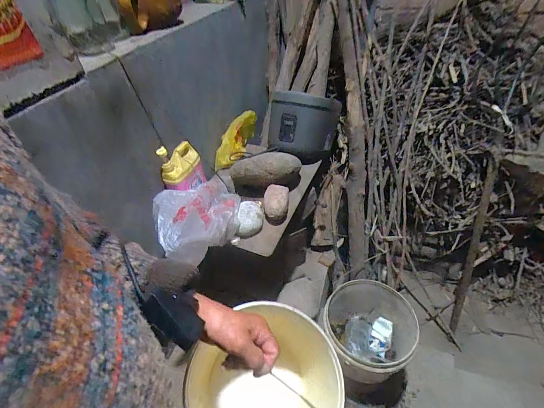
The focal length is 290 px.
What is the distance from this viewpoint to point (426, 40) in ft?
3.90

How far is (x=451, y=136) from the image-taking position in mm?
1274

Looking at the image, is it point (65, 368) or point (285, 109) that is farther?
point (285, 109)

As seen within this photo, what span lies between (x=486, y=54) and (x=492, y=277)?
4.281 feet

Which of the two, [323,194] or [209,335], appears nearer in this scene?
[209,335]

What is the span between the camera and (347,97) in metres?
1.27

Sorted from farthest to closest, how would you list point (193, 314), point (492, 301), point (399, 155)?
point (492, 301), point (399, 155), point (193, 314)

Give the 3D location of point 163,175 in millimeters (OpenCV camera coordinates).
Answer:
(-357, -94, 956)

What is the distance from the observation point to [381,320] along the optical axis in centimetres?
111.8

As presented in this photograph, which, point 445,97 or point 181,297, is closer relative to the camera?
point 181,297

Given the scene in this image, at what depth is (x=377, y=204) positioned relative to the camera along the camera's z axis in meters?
1.40

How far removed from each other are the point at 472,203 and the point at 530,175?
253 mm

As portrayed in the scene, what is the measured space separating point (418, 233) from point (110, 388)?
5.454 feet

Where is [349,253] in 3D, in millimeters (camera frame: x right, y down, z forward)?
(379, 239, 1415)

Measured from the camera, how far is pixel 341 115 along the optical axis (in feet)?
4.21

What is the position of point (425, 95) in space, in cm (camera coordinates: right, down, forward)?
(65.0, -46.1, 123.1)

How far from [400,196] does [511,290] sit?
0.93 m

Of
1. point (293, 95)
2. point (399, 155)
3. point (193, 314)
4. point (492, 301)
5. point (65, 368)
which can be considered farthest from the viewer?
point (492, 301)

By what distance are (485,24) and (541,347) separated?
64.24 inches

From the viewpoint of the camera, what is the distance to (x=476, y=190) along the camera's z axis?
1.39 m

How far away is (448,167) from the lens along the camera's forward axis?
1.32 m

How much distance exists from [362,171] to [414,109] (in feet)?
1.09

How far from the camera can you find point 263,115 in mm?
1243
